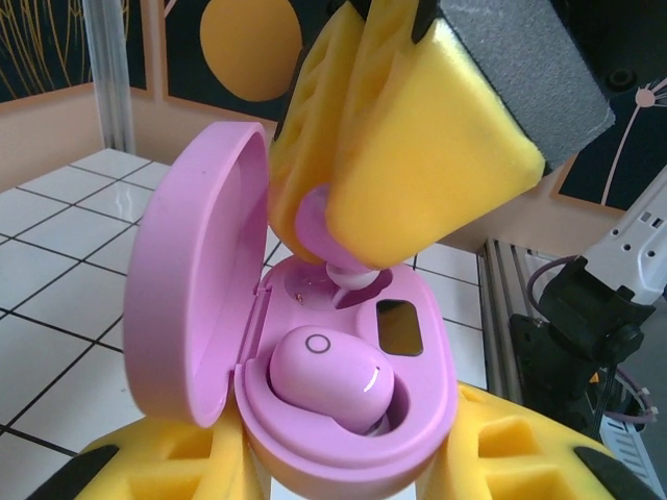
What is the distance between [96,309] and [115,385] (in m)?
0.108

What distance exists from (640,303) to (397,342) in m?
0.387

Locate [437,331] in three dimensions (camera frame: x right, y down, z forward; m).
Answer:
(0.021, 0.016, 0.081)

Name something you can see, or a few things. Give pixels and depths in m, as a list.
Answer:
- pink charging case (349,458): 0.059 m

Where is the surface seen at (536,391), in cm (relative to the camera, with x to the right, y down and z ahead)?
(22.4, 15.2, 44.7)

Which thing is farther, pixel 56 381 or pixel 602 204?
pixel 602 204

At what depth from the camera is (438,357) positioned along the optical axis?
7.6cm

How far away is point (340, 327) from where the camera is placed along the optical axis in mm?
84

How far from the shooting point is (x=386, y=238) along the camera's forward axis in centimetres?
7.6

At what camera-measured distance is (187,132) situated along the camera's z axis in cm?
77.4

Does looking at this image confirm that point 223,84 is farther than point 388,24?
Yes

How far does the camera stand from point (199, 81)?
0.719 m

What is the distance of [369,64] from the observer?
3.16 inches

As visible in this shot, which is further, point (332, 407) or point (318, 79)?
point (318, 79)

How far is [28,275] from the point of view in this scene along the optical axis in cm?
46.4

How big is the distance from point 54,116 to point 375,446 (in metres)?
0.794

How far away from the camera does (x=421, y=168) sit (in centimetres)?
7.1

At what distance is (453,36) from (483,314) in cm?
54.1
